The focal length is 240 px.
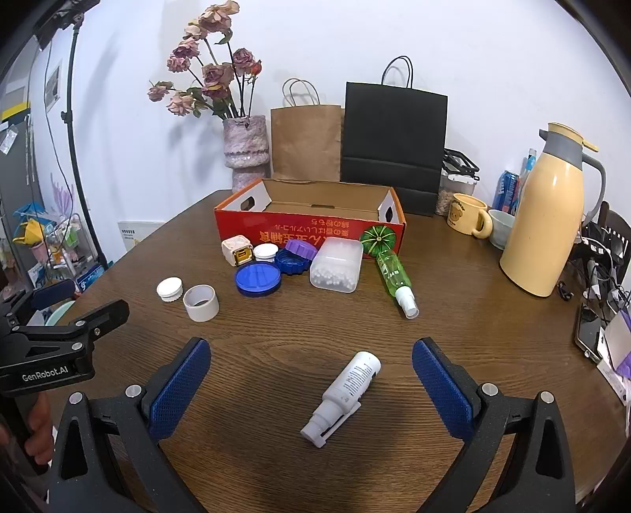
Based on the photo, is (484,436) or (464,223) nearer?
(484,436)

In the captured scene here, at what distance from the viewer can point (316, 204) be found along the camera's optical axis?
0.588 metres

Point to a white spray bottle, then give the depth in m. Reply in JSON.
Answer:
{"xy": [347, 395], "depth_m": 0.177}

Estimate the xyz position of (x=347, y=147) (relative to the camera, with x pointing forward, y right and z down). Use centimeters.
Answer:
(53.3, 8.6, -29.0)

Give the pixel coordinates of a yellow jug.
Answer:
(546, 213)

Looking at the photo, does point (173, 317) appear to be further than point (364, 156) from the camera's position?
No

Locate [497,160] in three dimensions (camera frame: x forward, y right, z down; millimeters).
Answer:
(518, 563, -324)

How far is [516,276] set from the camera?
0.322m

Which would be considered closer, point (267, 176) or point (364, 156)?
point (364, 156)

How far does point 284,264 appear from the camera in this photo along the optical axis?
1.134 ft

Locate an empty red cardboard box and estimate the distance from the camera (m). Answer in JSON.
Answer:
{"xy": [300, 231], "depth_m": 0.387}

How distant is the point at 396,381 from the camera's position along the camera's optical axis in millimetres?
211

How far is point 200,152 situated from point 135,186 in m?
0.442

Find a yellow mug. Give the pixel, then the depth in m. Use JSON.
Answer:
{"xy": [469, 215], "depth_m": 0.465}

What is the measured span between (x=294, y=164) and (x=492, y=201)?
0.630 m

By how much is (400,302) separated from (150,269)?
411 millimetres

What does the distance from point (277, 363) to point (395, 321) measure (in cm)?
14.8

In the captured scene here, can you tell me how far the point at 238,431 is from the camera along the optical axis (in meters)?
0.169

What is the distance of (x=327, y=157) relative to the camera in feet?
1.943

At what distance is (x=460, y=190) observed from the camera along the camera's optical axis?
1.705 ft

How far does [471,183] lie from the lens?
19.42 inches
